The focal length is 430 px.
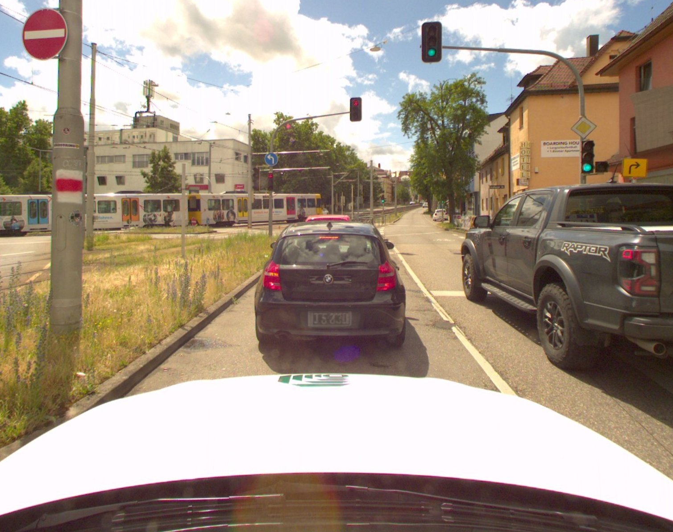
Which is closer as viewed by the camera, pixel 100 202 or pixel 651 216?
pixel 651 216

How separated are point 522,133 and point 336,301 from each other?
91.1 ft

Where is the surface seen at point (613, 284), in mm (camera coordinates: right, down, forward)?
(2128, 122, 3565)

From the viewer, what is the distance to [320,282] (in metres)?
4.54

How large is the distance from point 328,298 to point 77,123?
3464mm

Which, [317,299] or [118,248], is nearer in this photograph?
[317,299]

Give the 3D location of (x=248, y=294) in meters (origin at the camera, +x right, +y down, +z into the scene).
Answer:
(-1.69, 0.51, 8.18)

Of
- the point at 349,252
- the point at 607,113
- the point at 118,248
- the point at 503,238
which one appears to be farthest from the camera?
the point at 607,113

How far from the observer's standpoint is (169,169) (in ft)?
225

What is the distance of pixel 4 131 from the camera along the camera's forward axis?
6224cm

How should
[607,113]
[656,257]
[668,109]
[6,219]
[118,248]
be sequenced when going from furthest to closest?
[6,219] > [607,113] > [118,248] > [668,109] > [656,257]

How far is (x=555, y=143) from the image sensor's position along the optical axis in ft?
86.2

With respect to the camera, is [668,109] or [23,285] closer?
[23,285]

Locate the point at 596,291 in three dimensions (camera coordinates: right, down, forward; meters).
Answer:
(2.10, 0.19, 3.74)

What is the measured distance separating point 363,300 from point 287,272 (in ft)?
2.76

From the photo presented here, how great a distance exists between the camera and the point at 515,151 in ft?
98.5

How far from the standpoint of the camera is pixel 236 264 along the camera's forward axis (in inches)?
416

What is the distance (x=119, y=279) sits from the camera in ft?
30.4

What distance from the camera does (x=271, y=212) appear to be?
158ft

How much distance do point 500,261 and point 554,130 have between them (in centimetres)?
2390

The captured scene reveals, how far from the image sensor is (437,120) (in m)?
40.7

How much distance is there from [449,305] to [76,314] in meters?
5.33

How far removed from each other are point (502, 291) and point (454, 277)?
387 cm
